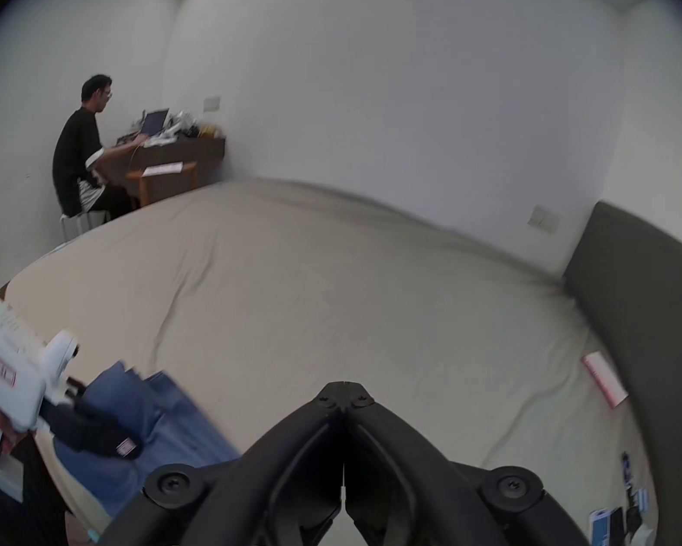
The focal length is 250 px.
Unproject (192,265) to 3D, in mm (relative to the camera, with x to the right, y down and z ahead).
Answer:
(-389, -23, 568)

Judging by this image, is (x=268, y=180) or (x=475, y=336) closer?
(x=475, y=336)

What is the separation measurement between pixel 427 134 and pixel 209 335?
3.996ft

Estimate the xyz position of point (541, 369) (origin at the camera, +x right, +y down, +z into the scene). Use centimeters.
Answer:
(50.4, 23.8, 45.0)

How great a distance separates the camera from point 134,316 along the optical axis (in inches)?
15.13

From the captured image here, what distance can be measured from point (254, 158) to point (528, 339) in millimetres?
1683

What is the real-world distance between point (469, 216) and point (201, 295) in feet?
4.000

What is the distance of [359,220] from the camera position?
3.395 feet

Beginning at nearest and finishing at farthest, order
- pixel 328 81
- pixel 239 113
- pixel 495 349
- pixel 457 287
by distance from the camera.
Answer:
1. pixel 495 349
2. pixel 457 287
3. pixel 328 81
4. pixel 239 113

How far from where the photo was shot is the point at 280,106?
1215 mm

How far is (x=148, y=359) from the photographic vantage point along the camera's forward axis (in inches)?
12.68

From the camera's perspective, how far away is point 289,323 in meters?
0.472

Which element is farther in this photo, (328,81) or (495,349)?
(328,81)

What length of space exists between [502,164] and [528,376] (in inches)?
39.49

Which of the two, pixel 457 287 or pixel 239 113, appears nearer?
pixel 457 287

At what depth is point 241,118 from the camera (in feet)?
4.355

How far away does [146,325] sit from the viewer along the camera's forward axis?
14.92 inches

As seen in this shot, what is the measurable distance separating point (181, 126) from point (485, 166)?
174.4 cm

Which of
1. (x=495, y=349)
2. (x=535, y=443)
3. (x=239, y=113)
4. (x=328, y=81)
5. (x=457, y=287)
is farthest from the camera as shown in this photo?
(x=239, y=113)

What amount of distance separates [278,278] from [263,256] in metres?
0.118

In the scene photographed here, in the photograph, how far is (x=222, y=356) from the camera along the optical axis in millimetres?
373

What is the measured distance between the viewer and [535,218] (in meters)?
0.994

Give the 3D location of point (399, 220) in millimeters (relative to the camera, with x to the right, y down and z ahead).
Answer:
(285, -259, 1160)
